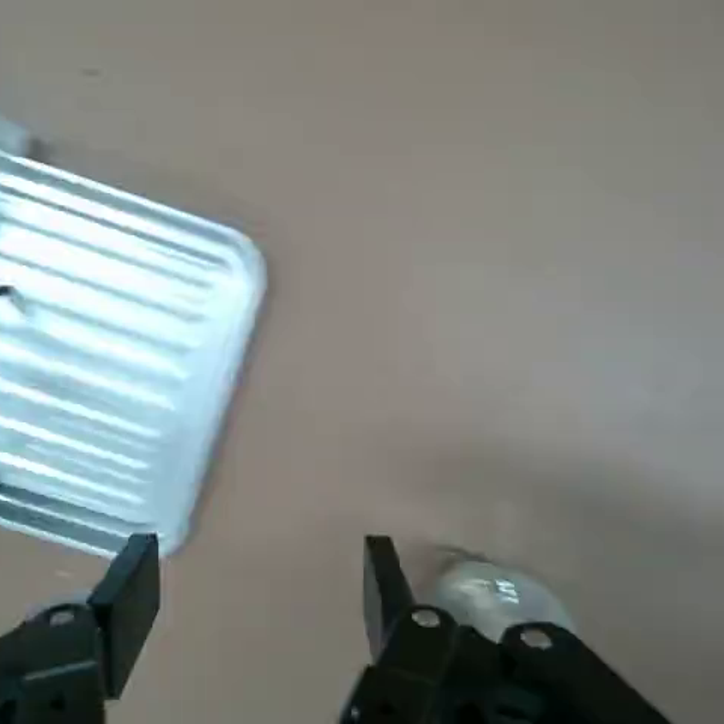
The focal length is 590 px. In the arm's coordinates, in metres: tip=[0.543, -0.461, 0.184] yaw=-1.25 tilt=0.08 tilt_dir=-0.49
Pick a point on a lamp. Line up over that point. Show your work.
Lamp: at (487, 589)
Where the gripper would land: (265, 434)
Error right in the image ~ 0.130 m
Error up in the image ~ -0.091 m
Image right, in the arm's axes = (cos(yaw), sin(yaw)) = (cos(-1.25), sin(-1.25)) = (0.315, -0.949)
Image up, in the arm's axes = (-sin(yaw), cos(yaw)) = (0.949, 0.315)
Move = error right * image right + error up * image up = 0.130 * (0.315, -0.949) + (-0.091) * (0.949, 0.315) = (-0.045, -0.152) m
New position = tip + move = (0.543, -0.461) + (-0.045, -0.152) = (0.498, -0.613) m
Length of the move = sqrt((-0.045)**2 + (-0.152)**2) = 0.159 m
Lined up before moving (within 0.02 m)? 0.159 >= 0.02, so no
